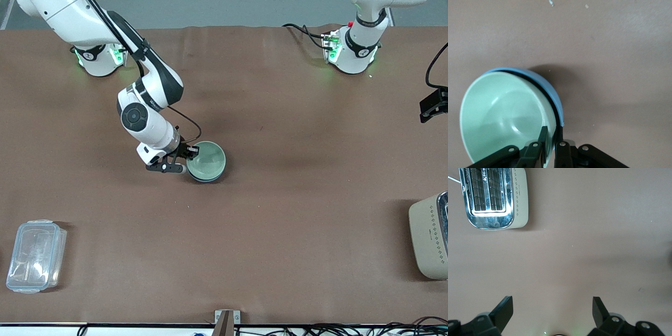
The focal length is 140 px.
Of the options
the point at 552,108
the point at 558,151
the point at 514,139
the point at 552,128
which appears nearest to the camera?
the point at 558,151

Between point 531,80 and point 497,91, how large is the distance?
0.054m

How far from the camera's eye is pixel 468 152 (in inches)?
6.38

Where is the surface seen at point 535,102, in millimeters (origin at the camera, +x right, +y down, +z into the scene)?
(-37, 26, 192)

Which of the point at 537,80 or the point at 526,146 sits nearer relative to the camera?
the point at 526,146

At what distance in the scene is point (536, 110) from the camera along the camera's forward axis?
0.636 ft

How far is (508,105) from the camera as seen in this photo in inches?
7.79

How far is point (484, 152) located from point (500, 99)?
72 mm

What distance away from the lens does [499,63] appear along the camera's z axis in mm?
218

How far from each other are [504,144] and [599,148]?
0.145 m

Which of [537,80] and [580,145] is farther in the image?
[580,145]

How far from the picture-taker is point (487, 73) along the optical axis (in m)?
0.151

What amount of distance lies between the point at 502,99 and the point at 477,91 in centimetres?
3.7

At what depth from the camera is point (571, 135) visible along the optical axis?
0.719 ft

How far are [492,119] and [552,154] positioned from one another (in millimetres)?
116

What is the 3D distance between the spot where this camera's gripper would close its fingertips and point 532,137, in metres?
0.051

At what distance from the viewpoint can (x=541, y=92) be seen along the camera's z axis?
0.148 metres

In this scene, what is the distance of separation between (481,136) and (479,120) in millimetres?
21

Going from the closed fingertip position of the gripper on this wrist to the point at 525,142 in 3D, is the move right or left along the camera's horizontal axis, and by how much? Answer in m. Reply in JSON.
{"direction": "left", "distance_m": 0.041}

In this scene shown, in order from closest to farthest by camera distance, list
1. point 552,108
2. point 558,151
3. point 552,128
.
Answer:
point 558,151, point 552,128, point 552,108

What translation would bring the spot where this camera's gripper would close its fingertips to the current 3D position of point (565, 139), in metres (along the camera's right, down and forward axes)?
(0.017, 0.027, 0.047)

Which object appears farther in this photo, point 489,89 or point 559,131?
point 489,89

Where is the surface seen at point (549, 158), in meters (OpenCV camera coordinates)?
(-0.012, 0.076, 0.138)

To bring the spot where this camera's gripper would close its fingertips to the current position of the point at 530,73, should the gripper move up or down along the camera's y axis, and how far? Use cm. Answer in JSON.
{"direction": "up", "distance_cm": 7.3}

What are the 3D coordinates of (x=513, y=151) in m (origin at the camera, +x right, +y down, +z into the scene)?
(-0.038, 0.054, 0.107)

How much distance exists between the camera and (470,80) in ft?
0.796

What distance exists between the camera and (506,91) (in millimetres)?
190
